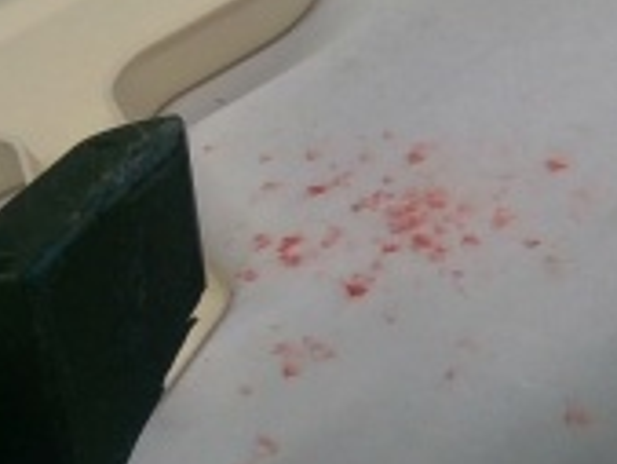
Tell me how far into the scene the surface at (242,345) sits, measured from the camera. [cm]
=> 16.7 cm
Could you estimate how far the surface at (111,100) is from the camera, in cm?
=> 19.8 cm
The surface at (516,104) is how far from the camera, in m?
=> 0.181 m
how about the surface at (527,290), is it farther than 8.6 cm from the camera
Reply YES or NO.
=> YES
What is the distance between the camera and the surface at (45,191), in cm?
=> 9.1 cm
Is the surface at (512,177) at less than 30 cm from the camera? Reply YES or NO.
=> YES
